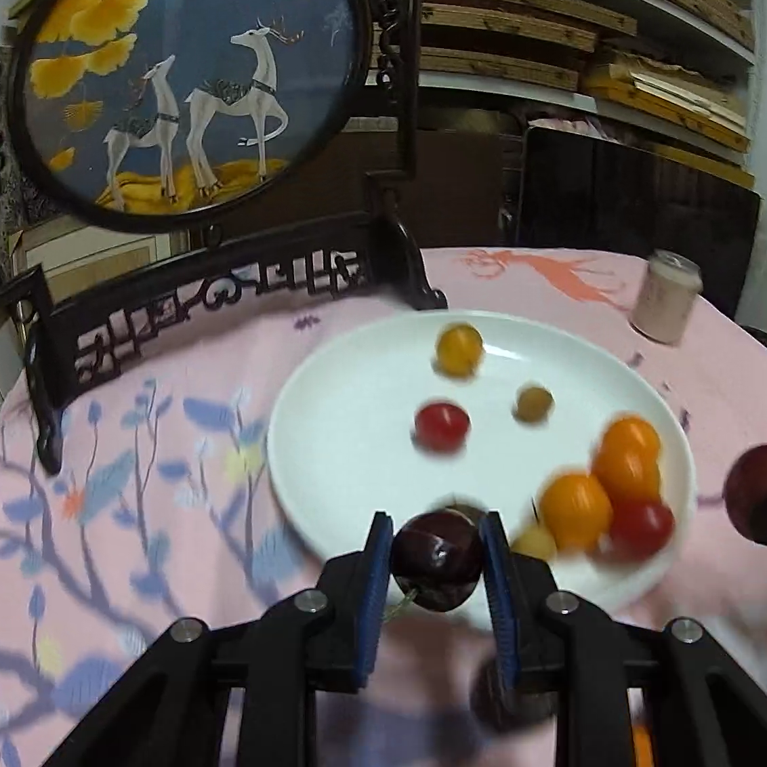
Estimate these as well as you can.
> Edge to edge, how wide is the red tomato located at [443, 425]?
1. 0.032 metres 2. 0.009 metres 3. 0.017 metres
1
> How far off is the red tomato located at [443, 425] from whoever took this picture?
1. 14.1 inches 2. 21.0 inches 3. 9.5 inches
3
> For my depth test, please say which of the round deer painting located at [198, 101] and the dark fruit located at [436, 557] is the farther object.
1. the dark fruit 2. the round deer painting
2
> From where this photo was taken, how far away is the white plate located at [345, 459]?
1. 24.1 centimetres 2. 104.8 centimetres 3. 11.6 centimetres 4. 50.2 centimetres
1
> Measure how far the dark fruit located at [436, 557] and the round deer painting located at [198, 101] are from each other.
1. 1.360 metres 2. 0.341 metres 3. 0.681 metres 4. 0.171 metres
2
